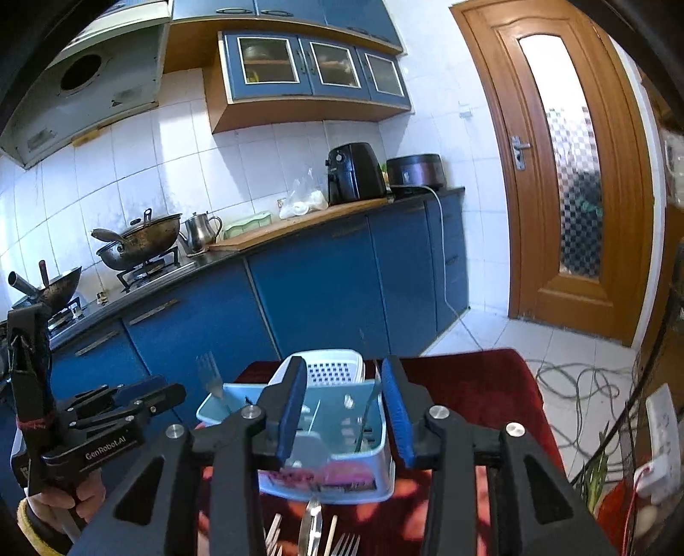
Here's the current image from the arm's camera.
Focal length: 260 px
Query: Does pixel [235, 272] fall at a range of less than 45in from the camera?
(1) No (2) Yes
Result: 2
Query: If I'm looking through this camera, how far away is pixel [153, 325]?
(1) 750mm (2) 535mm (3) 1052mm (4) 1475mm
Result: 2
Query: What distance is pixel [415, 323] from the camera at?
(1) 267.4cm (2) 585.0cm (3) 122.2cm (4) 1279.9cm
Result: 3
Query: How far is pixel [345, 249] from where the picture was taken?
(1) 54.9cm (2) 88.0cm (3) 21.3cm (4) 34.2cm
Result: 2
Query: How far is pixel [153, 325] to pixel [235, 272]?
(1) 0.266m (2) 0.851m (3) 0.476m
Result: 1
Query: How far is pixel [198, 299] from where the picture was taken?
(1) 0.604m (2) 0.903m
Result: 1
